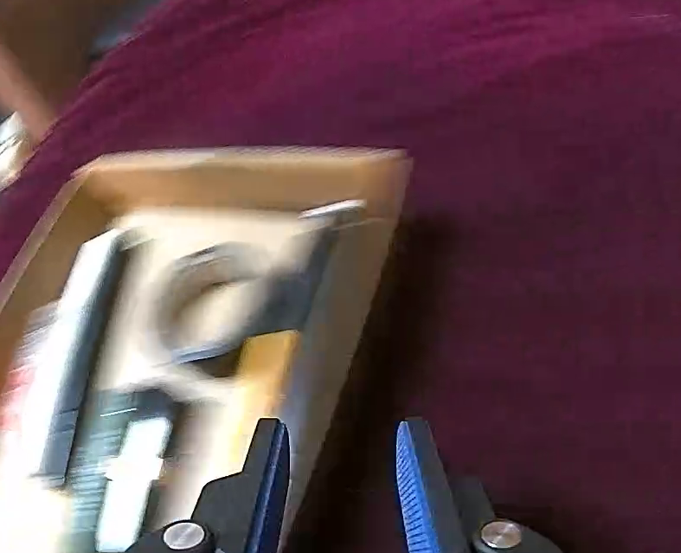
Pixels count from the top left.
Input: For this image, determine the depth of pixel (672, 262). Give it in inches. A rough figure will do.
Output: 7
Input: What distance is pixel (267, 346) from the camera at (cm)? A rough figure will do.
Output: 21
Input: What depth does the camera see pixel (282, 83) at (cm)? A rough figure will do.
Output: 33
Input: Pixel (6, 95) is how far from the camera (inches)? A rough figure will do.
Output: 45
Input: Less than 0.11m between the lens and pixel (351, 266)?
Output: no
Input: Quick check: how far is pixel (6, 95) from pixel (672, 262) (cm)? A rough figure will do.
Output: 148
